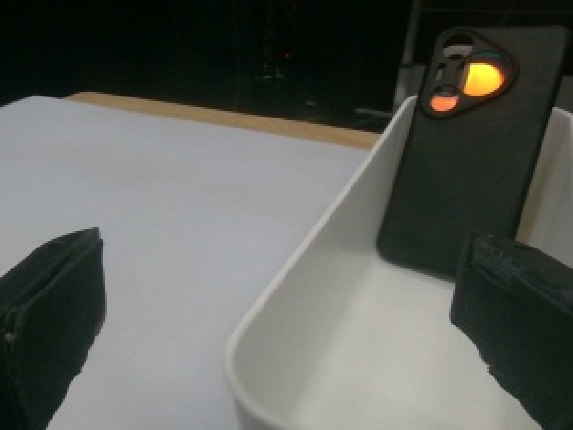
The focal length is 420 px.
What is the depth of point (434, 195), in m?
0.271
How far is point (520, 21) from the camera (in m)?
1.445
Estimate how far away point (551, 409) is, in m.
0.068
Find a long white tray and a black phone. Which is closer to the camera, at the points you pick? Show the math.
Long white tray: pixel (310, 278), depth ≈ 17.5 cm
Black phone: pixel (470, 151), depth ≈ 26.5 cm
Depths: 17.5 < 26.5
Closer: long white tray
